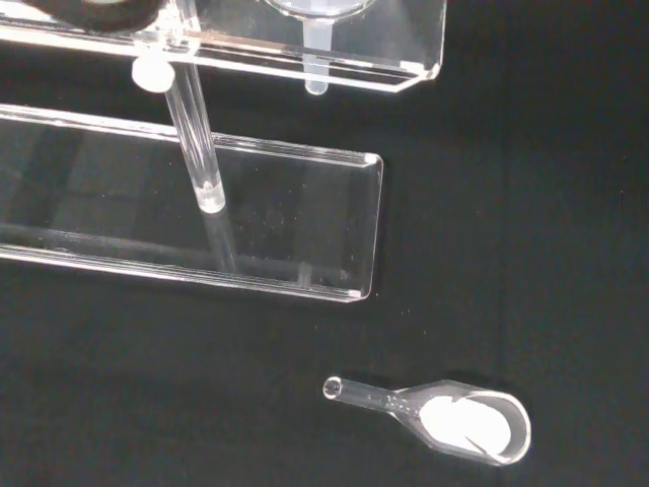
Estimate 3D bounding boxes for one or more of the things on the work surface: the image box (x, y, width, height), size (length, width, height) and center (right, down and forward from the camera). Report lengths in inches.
1. clear glass weighing funnel: [323, 376, 208, 90]; [4.1, 1.3, 0.6]; [2.1, 3.4, 12.6] in

